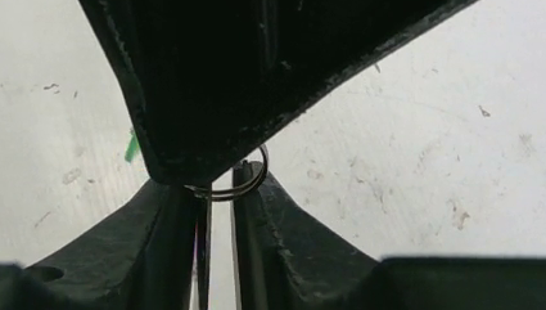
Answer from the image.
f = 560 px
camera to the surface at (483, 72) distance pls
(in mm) ~464 mm
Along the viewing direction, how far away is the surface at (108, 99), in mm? ~349 mm
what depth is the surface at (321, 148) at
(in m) ~0.385 m
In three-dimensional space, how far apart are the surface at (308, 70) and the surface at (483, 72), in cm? ~41.8 cm
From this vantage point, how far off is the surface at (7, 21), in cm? ~34.9 cm
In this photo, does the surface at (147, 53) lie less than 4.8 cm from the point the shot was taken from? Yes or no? No
